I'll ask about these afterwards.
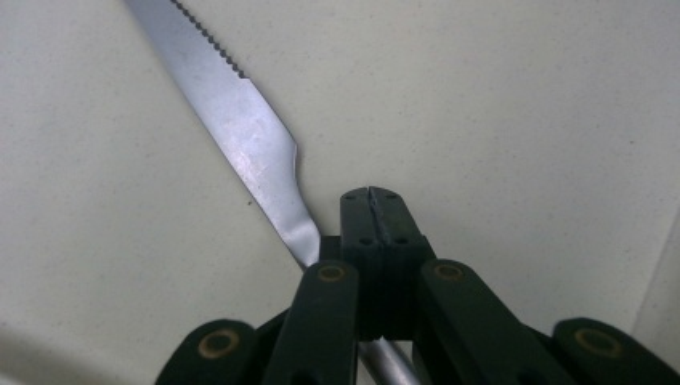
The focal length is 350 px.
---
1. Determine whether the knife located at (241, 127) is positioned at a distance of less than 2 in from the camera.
No.
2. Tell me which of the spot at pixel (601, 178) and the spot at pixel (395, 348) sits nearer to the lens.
The spot at pixel (395, 348).
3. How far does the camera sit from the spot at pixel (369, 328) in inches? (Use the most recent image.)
Around 3.1 in.
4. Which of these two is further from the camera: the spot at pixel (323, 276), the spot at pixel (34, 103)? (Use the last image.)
The spot at pixel (34, 103).
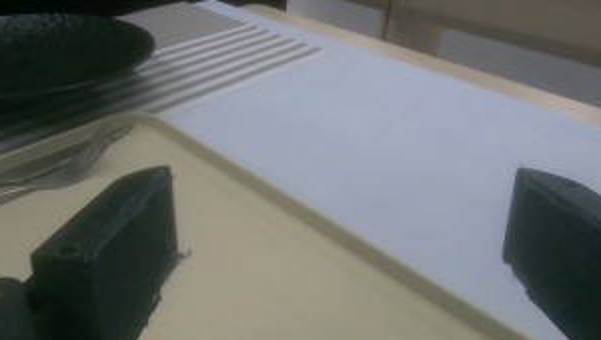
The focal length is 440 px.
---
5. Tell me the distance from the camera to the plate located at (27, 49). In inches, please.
Around 16.9 in.
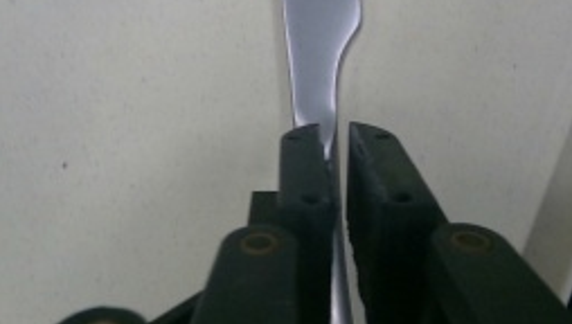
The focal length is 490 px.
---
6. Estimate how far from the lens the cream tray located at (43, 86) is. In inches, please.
Around 5.2 in.
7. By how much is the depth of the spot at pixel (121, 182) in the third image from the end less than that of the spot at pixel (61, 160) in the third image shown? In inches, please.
0.8 in.
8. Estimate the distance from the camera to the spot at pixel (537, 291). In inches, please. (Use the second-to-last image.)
Around 3.6 in.
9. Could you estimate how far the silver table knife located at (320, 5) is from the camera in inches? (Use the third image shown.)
Around 5.2 in.
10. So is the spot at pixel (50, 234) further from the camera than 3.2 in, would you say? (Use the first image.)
Yes.
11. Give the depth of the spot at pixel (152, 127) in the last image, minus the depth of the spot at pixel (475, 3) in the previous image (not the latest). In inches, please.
-55.1 in.
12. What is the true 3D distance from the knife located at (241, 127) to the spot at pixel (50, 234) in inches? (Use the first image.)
Around 2.8 in.
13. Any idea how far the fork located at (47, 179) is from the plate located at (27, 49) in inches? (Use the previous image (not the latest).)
Around 7.7 in.
